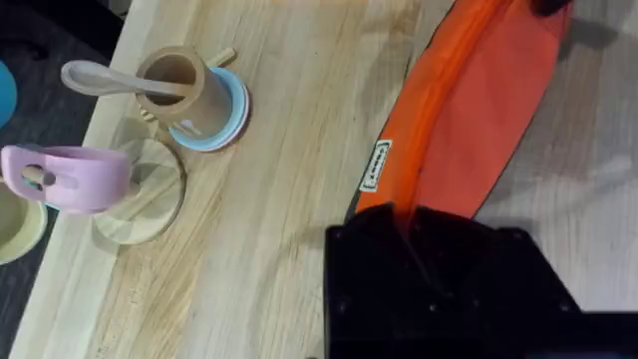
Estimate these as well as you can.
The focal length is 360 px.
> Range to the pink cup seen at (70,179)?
22.5cm.
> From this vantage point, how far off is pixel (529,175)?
26.0cm.
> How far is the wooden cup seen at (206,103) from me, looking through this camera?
28.6cm.
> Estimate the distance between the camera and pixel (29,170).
21.6cm.
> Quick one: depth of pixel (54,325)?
34.3cm.
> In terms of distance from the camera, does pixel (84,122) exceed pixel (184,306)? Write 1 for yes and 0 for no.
1
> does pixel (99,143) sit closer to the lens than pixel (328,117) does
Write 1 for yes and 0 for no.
0
